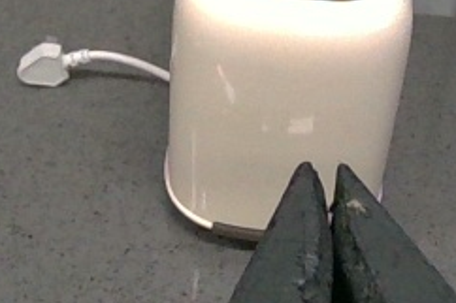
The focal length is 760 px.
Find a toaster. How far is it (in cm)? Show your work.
Location: (289, 79)
Edges: (171, 44), (406, 60)
Span in the image = √((406 − 171)² + (60 − 44)²) = 236 px
Physical span ≈ 12.5 cm
Depth = focal length × physical span ÷ span in the image = 760 × 12.5 ÷ 236 = 40.3 cm
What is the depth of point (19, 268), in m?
0.44
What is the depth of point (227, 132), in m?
0.41
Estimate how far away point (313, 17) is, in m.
0.37
